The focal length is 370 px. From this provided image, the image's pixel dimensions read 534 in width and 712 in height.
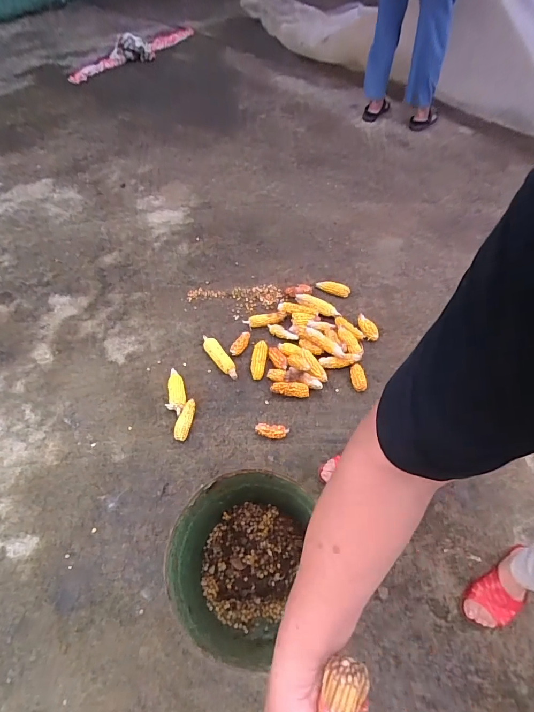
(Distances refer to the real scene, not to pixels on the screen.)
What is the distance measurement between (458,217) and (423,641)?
148.5 cm

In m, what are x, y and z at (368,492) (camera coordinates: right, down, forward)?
(0.083, 0.112, 0.302)

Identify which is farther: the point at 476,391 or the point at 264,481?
the point at 264,481

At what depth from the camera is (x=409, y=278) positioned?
1405mm

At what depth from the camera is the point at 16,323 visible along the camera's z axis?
126.2 cm

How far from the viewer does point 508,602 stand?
2.680 ft

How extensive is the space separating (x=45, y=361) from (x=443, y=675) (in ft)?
4.357

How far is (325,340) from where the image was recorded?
122.4 centimetres

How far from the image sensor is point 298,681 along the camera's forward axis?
30.5 centimetres

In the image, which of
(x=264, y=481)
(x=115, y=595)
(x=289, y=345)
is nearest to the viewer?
(x=264, y=481)

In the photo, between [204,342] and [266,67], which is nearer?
[204,342]

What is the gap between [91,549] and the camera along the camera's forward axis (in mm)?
911

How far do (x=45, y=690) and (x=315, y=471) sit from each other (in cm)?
74.8

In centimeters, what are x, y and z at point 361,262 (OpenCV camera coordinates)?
(37.2, -36.7, 144.6)

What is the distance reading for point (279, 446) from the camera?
1.069 metres

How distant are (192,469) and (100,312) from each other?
659 mm

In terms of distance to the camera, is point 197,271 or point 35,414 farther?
point 197,271

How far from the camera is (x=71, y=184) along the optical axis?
1.596m

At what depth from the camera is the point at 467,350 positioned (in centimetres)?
25.9

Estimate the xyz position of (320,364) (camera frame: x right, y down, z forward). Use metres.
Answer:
(0.168, 0.026, 1.169)

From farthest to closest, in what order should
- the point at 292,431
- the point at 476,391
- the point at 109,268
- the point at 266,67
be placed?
the point at 266,67, the point at 109,268, the point at 292,431, the point at 476,391

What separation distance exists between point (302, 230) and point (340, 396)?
74.4 cm

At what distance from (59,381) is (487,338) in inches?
47.58
